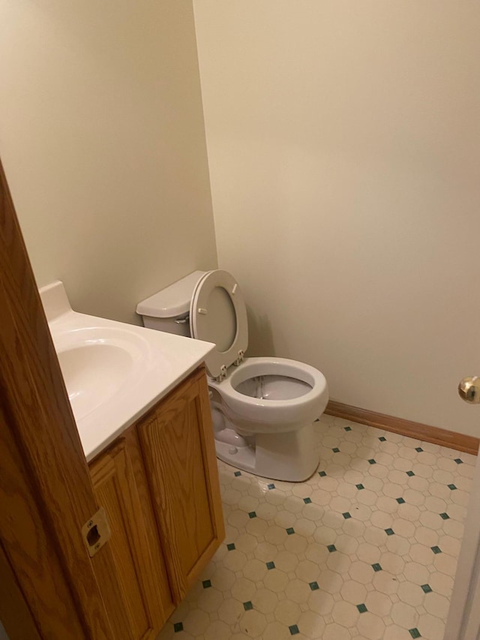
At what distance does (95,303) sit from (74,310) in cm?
9

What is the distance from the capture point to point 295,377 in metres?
1.98

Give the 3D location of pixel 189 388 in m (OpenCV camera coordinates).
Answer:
(-0.13, 0.18, 1.21)

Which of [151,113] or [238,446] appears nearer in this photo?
[151,113]

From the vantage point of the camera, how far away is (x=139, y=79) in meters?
1.62

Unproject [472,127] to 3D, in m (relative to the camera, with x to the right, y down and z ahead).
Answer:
(0.77, -0.63, 1.54)

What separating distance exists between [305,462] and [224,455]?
0.38 m

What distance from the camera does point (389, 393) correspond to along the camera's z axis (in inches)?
82.5

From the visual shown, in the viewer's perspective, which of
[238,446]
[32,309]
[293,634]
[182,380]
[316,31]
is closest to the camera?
[32,309]

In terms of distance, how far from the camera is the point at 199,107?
6.41ft

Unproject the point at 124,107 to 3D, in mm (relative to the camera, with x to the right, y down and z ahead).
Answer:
(-389, -717, 1582)

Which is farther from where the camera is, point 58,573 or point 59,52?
point 59,52

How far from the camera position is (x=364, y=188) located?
5.88 feet

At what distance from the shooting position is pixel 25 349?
469mm

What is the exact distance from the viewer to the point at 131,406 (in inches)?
41.3

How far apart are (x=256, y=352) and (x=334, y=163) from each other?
1008mm

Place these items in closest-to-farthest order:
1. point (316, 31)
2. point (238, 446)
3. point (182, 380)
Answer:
point (182, 380) → point (316, 31) → point (238, 446)

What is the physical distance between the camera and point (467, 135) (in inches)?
61.2

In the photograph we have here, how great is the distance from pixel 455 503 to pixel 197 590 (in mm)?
1004

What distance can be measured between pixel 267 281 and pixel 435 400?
896 mm

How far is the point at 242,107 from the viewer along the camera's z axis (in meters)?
1.91

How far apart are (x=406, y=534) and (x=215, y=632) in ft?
2.41

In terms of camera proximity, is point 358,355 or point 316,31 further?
point 358,355
